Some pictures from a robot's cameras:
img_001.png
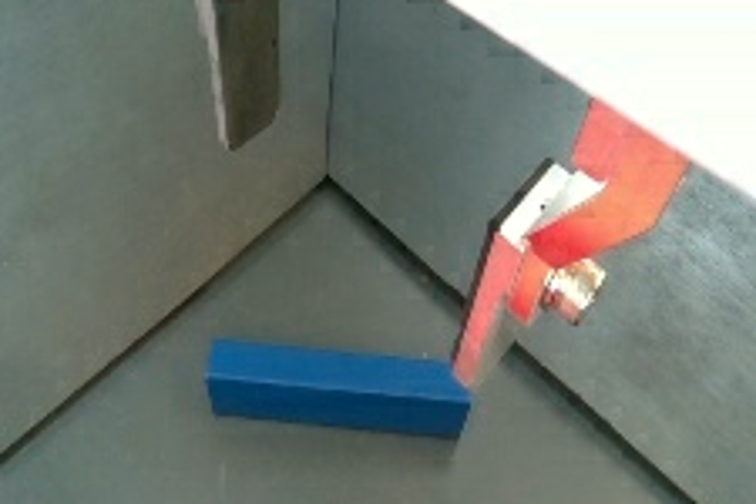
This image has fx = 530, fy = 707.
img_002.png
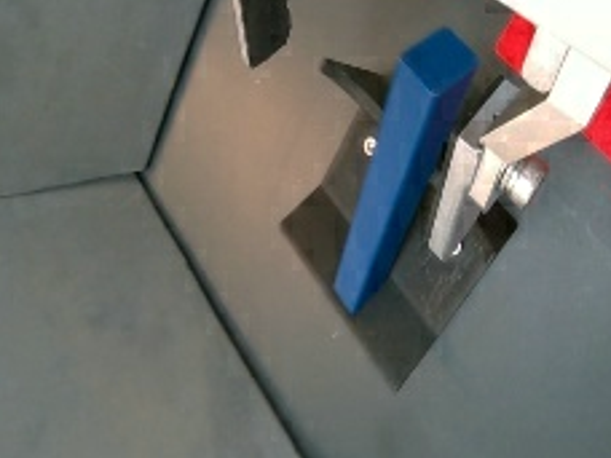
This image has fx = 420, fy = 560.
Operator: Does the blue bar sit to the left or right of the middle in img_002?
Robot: right
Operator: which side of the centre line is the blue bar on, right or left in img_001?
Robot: left
